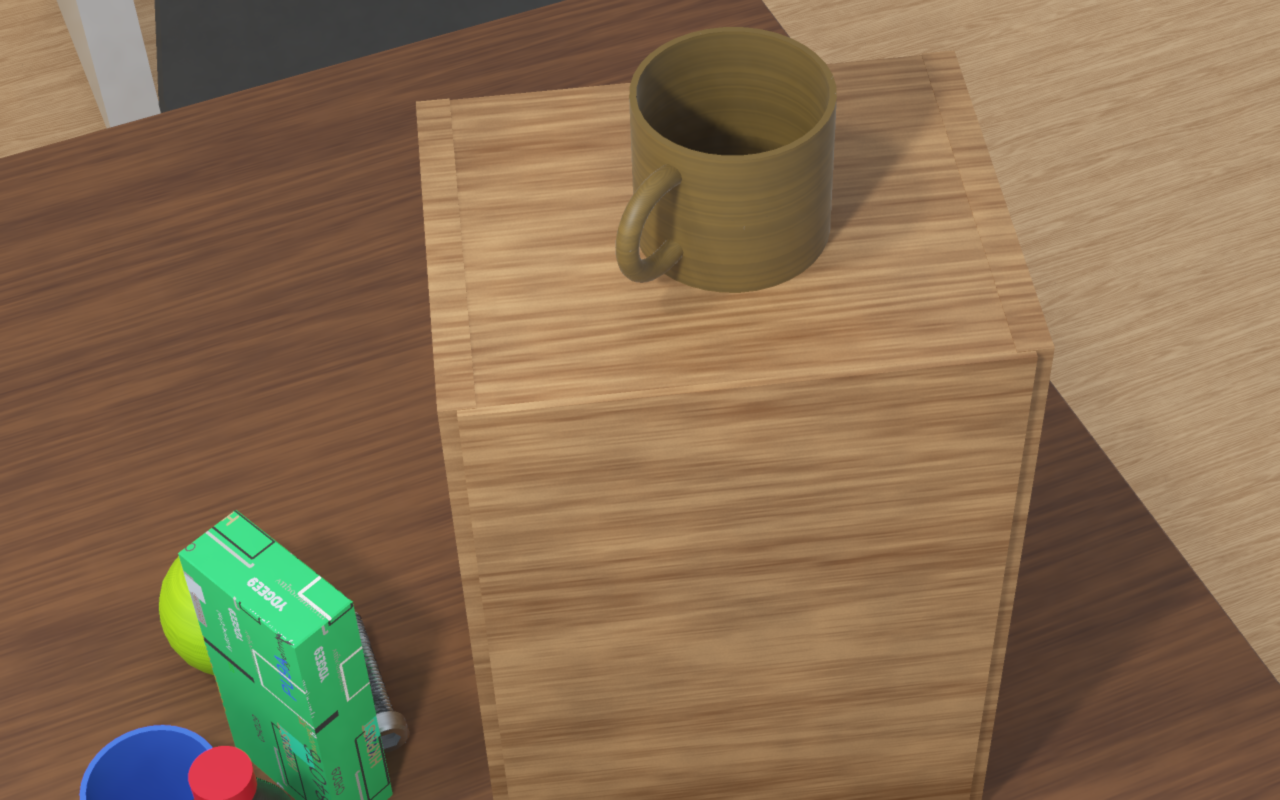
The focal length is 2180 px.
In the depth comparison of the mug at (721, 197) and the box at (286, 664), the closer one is the mug.
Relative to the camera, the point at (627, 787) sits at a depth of 112.2 cm.
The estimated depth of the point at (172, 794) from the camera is 118.3 cm.
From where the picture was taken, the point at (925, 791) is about 115.8 cm away.
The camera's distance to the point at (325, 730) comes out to 111.4 cm.
